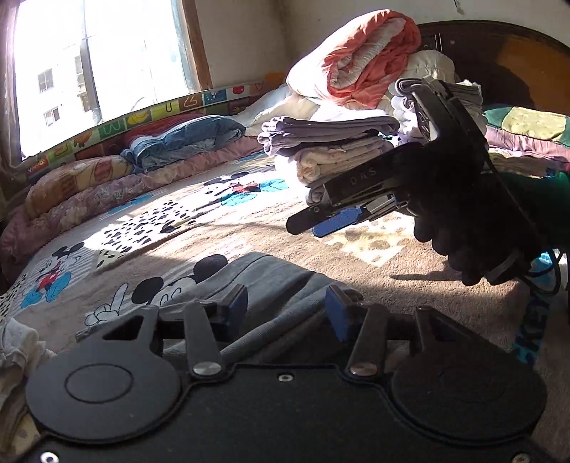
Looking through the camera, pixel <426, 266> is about 282 mm away.
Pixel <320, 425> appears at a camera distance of 44 mm.
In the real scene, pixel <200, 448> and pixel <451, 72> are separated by 1184 mm, point to point.
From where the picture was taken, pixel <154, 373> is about 53 mm away.
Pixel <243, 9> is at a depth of 1434 mm.
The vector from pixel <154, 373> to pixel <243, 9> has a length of 2169 mm.
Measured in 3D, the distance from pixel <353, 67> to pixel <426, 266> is 912 mm.
